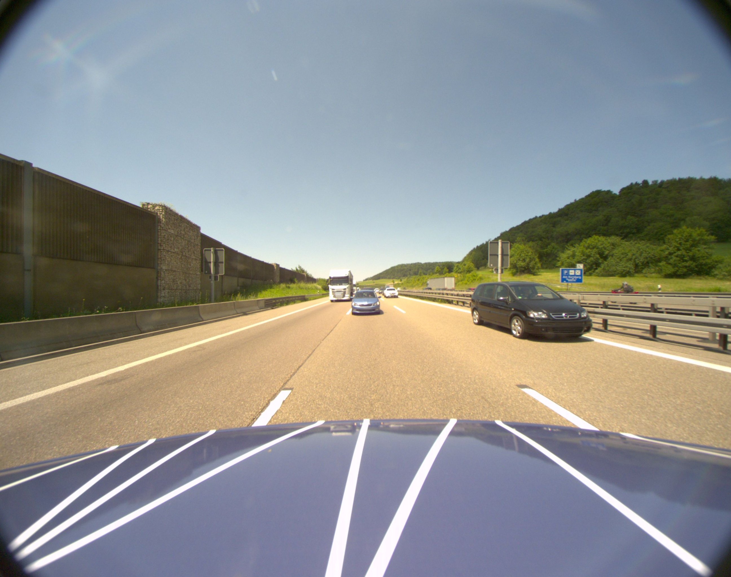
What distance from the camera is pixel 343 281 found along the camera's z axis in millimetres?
33049

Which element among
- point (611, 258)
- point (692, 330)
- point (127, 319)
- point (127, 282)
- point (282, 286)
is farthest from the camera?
point (611, 258)

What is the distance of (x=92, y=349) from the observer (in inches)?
294

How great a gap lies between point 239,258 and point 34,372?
23634 millimetres

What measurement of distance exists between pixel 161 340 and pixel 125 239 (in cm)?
532

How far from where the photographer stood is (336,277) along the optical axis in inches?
1210

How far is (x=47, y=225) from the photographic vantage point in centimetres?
829

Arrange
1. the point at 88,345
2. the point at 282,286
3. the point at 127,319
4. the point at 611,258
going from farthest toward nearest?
the point at 611,258, the point at 282,286, the point at 127,319, the point at 88,345

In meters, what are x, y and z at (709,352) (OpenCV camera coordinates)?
(8.19, 1.45, 6.14)

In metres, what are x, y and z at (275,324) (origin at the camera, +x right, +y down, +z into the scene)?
(-4.54, 1.63, 12.76)

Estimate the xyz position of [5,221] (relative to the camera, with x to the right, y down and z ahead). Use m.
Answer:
(-10.27, -1.99, 7.29)

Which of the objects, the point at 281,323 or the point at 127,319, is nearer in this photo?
the point at 127,319

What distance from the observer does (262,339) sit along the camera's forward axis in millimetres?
8751

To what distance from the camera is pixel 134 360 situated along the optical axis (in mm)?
6542

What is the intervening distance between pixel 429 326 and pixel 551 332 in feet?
15.1

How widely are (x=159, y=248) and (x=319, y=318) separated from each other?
28.8 ft

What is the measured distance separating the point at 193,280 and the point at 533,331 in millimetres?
18610

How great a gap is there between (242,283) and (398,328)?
24.2 meters

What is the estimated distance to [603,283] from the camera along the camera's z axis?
156ft

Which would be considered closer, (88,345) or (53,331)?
(53,331)

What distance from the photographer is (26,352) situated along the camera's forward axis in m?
6.22

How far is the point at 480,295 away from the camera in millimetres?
9957
